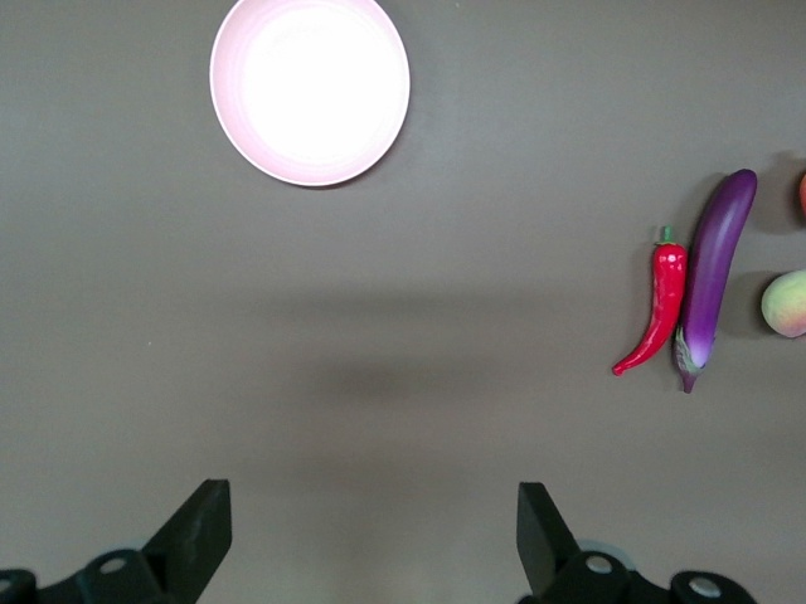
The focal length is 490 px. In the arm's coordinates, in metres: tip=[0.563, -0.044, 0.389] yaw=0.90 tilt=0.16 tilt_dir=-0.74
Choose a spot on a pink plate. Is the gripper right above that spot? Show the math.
Pink plate: at (310, 88)
Going straight down, the gripper lands at: (400, 277)
Gap right in the picture ≈ -0.087 m
Gap up in the picture ≈ 0.199 m
Picture right, in the arm's axes = (cos(yaw), sin(yaw)) = (cos(0.90), sin(0.90)) = (0.622, 0.783)
Picture up, in the arm's axes = (-sin(yaw), cos(yaw)) = (-0.783, 0.622)
Move = gap right · picture right + gap up · picture up = -0.087 · (0.622, 0.783) + 0.199 · (-0.783, 0.622) = (-0.210, 0.056) m
Target = tip + move = (0.563, -0.044) + (-0.210, 0.056) = (0.353, 0.012) m
Distance to move = √((-0.210)² + 0.056²) = 0.217 m
Lined up (within 0.02 m)? 0.217 ≥ 0.02, so no
